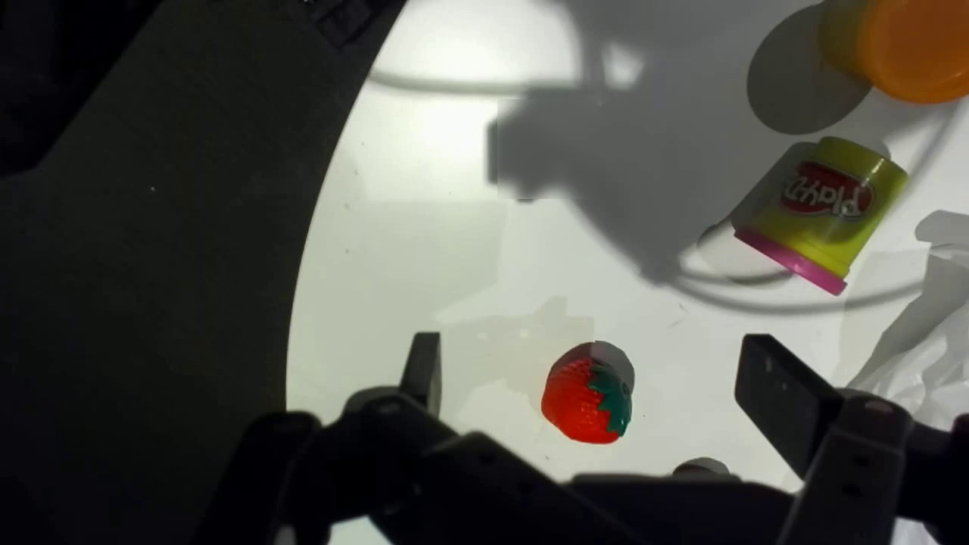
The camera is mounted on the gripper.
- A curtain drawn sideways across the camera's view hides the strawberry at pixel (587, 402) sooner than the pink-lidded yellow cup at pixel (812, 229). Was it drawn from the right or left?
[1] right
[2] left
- [2]
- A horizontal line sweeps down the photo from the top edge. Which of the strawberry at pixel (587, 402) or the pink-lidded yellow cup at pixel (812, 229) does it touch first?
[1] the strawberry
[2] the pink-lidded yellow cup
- [2]
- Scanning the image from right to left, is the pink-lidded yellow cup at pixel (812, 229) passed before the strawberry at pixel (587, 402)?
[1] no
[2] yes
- [2]
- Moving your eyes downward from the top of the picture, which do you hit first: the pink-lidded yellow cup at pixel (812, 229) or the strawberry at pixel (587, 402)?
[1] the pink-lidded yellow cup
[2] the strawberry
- [1]
